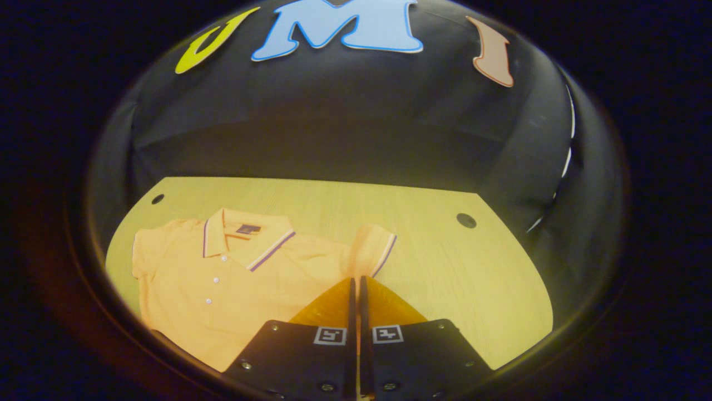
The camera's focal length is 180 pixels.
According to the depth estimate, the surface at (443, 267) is 240 mm from the camera.
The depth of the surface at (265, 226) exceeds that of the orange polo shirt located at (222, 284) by 103 mm.
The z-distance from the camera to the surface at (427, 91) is 266 mm.
